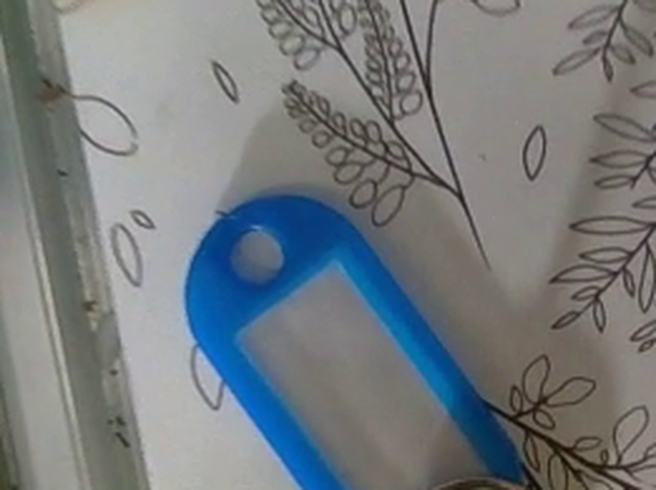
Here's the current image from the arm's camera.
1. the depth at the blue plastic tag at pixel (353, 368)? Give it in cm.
11
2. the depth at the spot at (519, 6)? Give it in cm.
11
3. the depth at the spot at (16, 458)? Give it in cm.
13
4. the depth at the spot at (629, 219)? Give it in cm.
10
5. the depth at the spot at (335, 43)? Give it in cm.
11
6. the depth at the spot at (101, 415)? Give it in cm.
12
